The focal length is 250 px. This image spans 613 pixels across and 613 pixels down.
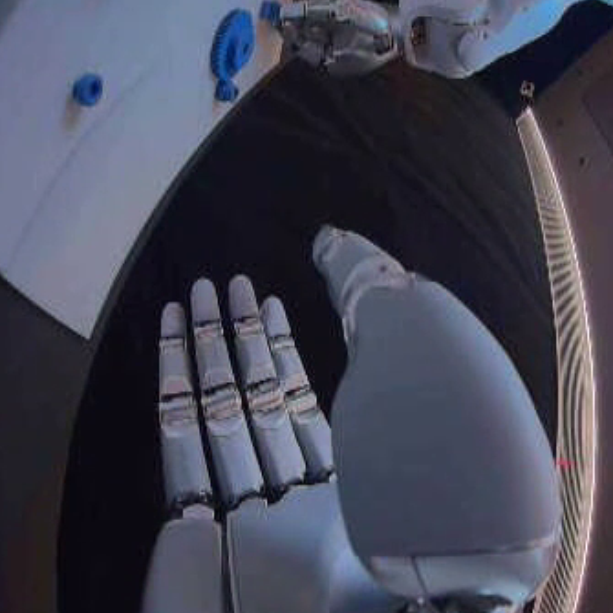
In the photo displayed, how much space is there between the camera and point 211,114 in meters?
0.250

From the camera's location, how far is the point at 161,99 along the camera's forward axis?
0.165 meters

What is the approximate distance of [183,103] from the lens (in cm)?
19.5

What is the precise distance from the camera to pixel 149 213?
223 mm

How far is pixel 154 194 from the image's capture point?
22.0 centimetres

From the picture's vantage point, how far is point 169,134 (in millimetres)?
198
